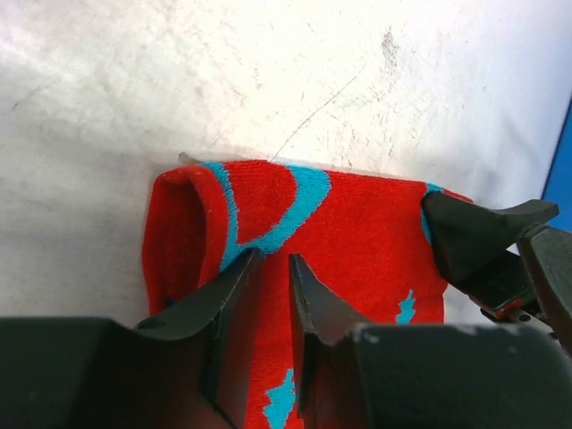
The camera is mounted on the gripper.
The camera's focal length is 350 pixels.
[request] distance camera the red towel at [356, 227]
In meters, please. A rough figure will do.
[reply] 0.19 m, roughly.
[request] For alignment with the red towel, what lateral step should the arm take (meters)? A rough figure will do.
[reply] Close to 0.04 m right.
